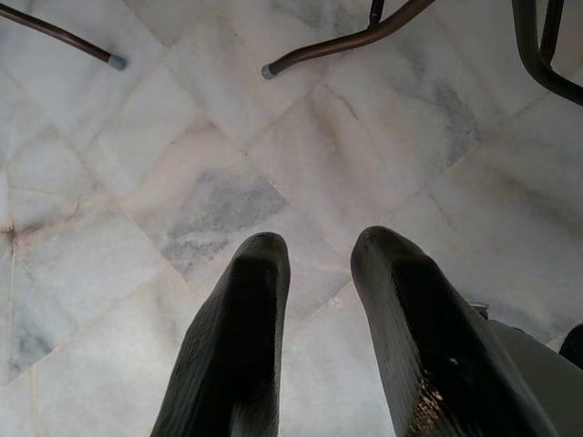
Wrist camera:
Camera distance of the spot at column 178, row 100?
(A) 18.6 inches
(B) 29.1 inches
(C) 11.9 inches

(B) 29.1 inches

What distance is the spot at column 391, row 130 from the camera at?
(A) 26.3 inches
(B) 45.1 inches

(A) 26.3 inches

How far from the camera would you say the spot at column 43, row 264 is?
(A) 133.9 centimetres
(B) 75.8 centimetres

(B) 75.8 centimetres

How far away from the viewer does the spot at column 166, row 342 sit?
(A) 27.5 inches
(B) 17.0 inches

(A) 27.5 inches

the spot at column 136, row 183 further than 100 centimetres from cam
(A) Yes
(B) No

(B) No

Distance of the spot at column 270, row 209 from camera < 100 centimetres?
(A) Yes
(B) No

(A) Yes

